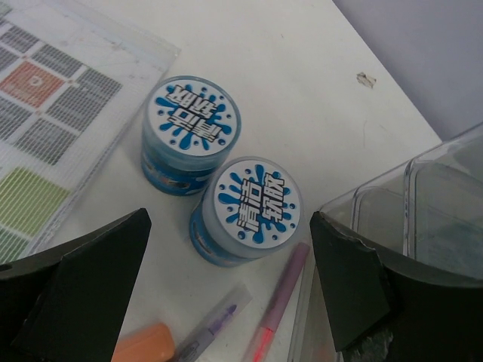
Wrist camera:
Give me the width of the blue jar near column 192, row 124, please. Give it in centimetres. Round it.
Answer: 6 centimetres
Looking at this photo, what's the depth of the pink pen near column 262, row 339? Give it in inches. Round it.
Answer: 9 inches
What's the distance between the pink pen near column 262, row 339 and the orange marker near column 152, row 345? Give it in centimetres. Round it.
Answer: 8 centimetres
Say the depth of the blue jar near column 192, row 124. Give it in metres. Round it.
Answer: 0.19 metres
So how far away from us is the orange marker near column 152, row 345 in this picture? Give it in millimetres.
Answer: 184 millimetres
